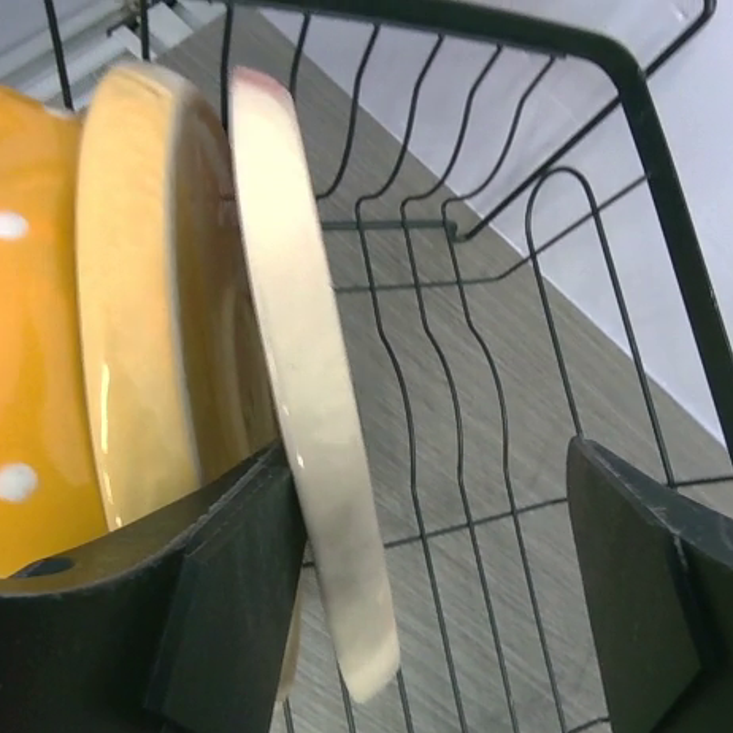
gap fingertips the dish rack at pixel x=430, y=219 ... 25.9 centimeters
